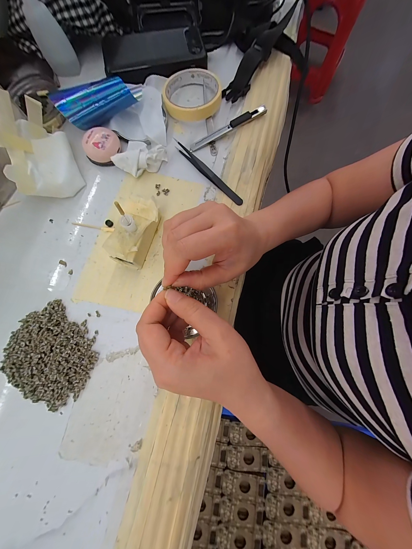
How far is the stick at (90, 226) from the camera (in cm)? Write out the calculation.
Endpoints: (72, 224), (113, 229)
Actual span ≈ 5.6 cm
Span in the image = √((113 − 72)² + (229 − 224)²) = 41 px
Focal length ≈ 180 px
Depth = focal length × actual span / span in the image = 180 × 5.6 / 41 = 24.6 cm
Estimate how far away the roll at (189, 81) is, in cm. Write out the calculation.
Endpoints: (162, 95), (221, 95)
Actual span ≈ 9.0 cm
Span in the image = 221 − 162 = 59 px
Depth = focal length × actual span / span in the image = 180 × 9.0 / 59 = 27.5 cm
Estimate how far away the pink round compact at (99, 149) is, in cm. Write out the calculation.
Endpoints: (101, 126), (101, 166)
Actual span ≈ 5.5 cm
Span in the image = 166 − 126 = 40 px
Depth = focal length × actual span / span in the image = 180 × 5.5 / 40 = 24.8 cm
